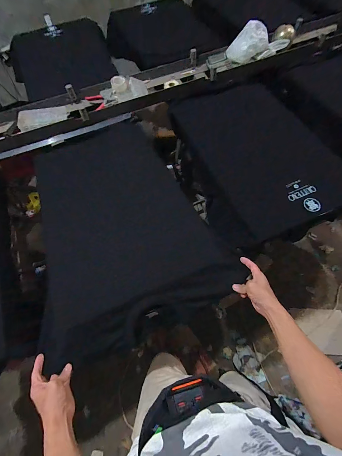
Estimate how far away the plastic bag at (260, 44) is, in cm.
94.2
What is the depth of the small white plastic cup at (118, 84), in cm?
91.1
